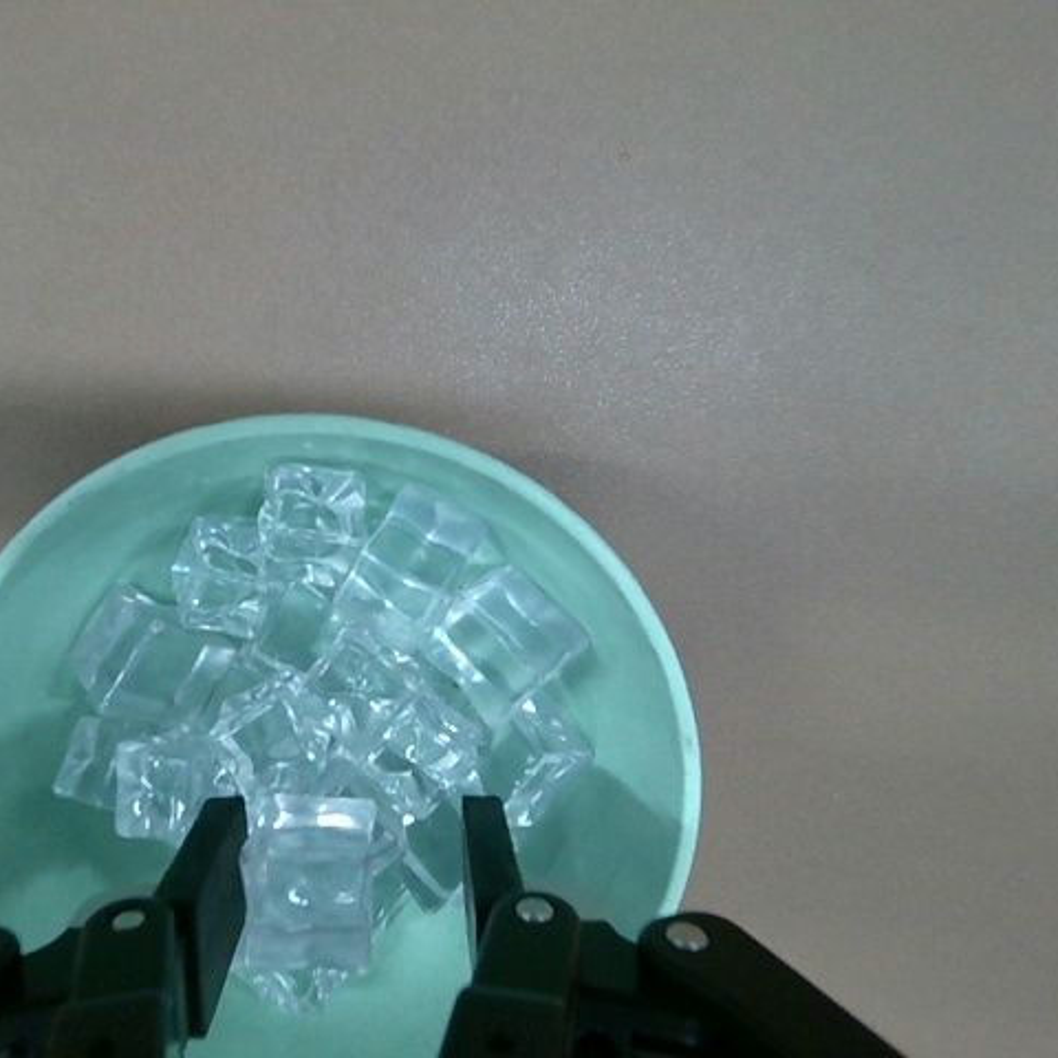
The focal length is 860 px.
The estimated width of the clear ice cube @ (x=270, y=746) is 1.7 cm.
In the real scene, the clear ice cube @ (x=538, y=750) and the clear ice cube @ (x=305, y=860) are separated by 5.0 cm, point to point.
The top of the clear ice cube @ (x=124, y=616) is 2.7 cm above the work surface.
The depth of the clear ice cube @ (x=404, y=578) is 16.3 cm.
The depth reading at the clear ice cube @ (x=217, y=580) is 16.6 cm.
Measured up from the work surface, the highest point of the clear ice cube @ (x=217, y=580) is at 2.7 cm.
